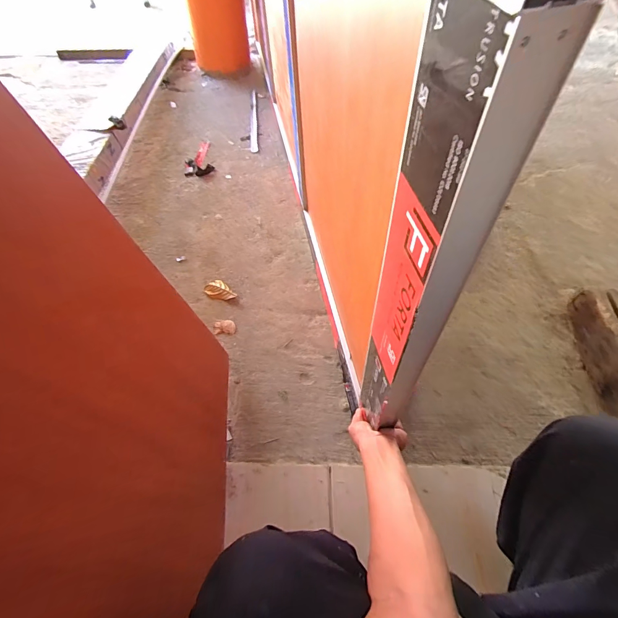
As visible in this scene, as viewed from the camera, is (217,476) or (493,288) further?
(493,288)

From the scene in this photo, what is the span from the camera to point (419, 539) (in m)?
0.399

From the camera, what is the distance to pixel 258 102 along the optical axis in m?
1.494

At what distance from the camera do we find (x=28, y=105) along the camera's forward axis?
4.681ft

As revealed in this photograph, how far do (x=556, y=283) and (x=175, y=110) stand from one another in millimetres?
1518

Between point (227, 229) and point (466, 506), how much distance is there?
0.901 m

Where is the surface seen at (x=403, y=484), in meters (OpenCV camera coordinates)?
(0.121, 0.228, 0.471)

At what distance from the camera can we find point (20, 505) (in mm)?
275

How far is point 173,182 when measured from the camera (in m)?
1.169

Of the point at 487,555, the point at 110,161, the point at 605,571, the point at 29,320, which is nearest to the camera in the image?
the point at 29,320

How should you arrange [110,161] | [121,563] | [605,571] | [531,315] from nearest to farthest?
[605,571], [121,563], [531,315], [110,161]

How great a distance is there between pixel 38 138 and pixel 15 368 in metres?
0.251

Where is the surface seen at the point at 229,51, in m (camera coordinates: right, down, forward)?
(-0.372, -1.204, 1.604)

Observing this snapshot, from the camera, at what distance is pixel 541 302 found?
964mm

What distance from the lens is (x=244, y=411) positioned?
2.470 ft

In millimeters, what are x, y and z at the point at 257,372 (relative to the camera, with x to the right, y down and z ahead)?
(-119, 143, 806)

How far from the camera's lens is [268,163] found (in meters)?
1.260

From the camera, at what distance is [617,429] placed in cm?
36.9

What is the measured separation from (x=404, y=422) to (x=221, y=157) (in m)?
1.080

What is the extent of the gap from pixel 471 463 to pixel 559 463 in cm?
36.8

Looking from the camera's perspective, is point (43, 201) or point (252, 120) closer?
point (43, 201)

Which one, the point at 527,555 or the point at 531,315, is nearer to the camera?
the point at 527,555

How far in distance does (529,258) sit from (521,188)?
0.312m
